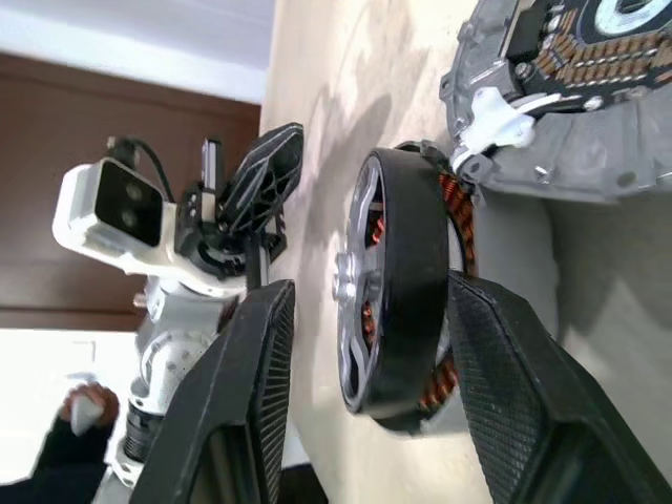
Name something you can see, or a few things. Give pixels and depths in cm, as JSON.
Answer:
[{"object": "motor housing", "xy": [454, 205], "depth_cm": 10.6}]

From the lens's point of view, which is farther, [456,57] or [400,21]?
[400,21]

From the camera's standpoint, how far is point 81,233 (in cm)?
20.4

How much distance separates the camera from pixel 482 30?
116 millimetres

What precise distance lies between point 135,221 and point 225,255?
0.168ft

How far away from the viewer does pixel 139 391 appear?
29.5 centimetres

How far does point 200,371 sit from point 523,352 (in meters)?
0.05

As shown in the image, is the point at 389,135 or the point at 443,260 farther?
the point at 389,135

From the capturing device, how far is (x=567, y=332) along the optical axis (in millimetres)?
109

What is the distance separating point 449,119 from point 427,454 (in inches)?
5.30

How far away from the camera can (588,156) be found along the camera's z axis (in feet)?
0.24

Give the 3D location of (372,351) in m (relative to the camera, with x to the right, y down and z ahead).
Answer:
(0.010, 0.025, 0.105)

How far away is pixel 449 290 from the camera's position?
9.7 centimetres

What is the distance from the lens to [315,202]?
34.5 centimetres

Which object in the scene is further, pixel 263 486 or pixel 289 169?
pixel 289 169

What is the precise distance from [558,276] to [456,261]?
0.03m

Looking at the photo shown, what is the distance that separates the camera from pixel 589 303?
10.5cm

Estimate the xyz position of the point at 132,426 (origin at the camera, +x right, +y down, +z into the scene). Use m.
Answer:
(-0.144, 0.128, 0.299)
